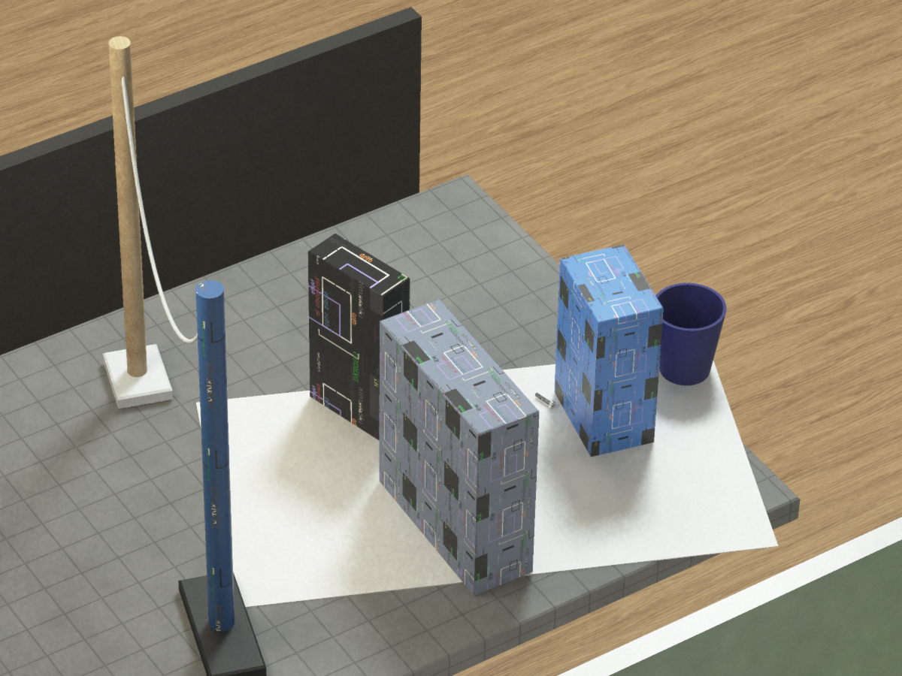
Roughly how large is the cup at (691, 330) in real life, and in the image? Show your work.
Physical size ≈ 9.6 cm
Opposite edges: (690, 283), (694, 383)
Size in pixels = √((694 − 690)² + (383 − 283)²) = 100 px
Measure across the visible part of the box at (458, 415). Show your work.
Physical size ≈ 23.3 cm
Opposite edges: (458, 576), (459, 321)
Size in pixels = √((459 − 458)² + (576 − 321)²) = 255 px
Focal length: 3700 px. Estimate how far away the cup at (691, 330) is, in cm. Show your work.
Distance = focal length × physical size ÷ size in pixels = 3700 × 9.6 ÷ 100 = 355.2 cm
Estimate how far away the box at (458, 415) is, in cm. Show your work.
Distance = focal length × physical size ÷ size in pixels = 3700 × 23.3 ÷ 255 = 338.1 cm
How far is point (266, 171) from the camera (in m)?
3.783
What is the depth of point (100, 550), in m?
3.366
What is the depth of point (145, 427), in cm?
349.3
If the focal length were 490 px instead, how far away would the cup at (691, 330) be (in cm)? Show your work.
Distance = focal length × physical size ÷ size in pixels = 490 × 9.6 ÷ 100 = 47.0 cm
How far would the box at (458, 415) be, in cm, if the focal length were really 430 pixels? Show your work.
Distance = focal length × physical size ÷ size in pixels = 430 × 23.3 ÷ 255 = 39.3 cm
